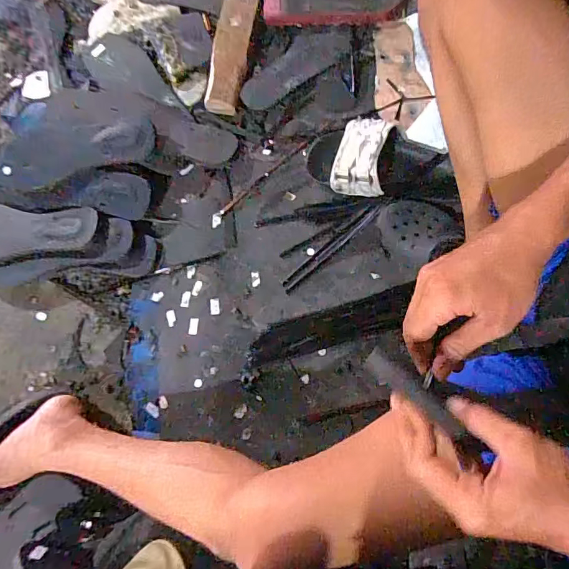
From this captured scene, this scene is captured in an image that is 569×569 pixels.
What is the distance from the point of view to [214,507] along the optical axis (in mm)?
454

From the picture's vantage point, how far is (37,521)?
61.4 cm

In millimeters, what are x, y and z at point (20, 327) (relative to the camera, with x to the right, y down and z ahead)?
(-388, 66, 755)

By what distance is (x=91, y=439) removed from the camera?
0.606m

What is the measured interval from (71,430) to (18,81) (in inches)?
23.76

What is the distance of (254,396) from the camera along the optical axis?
2.077ft

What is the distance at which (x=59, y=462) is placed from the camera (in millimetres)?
591

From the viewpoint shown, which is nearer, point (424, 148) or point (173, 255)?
point (424, 148)

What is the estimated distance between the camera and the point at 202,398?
64.7 centimetres

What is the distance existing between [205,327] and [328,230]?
0.232m

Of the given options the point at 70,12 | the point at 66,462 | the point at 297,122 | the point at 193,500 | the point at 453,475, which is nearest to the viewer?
the point at 453,475

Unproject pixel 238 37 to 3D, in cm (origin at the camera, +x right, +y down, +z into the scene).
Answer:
(-6.3, -40.6, 73.5)

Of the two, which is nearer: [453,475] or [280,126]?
[453,475]

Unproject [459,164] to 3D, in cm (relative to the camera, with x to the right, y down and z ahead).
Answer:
(20.4, -13.8, 46.3)

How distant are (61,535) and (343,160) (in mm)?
604

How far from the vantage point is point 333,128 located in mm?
690

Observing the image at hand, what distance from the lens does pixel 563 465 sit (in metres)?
0.245

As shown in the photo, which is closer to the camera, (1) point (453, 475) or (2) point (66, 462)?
(1) point (453, 475)

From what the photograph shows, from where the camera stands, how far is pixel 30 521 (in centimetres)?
61.5

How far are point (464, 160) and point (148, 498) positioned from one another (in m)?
0.517

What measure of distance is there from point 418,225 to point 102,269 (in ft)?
1.595

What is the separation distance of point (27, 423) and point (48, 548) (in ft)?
0.505

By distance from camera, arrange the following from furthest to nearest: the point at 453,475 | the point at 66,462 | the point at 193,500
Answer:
the point at 66,462 > the point at 193,500 > the point at 453,475
